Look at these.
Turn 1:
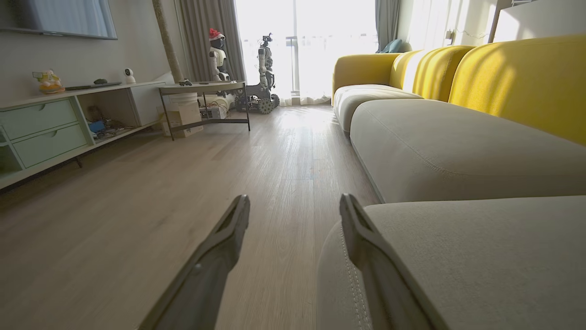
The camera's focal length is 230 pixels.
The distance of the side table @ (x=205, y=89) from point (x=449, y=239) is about 2.000 meters.
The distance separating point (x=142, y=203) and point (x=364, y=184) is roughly 1.151 meters.
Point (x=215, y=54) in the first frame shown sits 2.917 meters from the camera.
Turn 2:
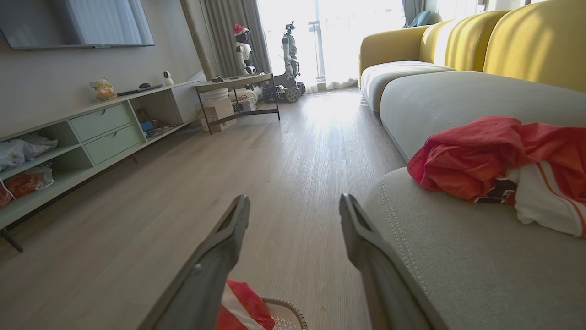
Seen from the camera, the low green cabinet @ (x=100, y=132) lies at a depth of 1.439 meters.
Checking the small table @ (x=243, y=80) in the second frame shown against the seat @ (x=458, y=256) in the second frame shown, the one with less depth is the seat.
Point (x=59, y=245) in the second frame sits 1.033 meters from the camera.
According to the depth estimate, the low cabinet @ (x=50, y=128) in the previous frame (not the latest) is 1.273 meters from the camera.
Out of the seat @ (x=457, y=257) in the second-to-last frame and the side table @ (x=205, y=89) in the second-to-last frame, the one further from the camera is the side table.
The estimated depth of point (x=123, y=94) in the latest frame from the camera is 1.917 meters.
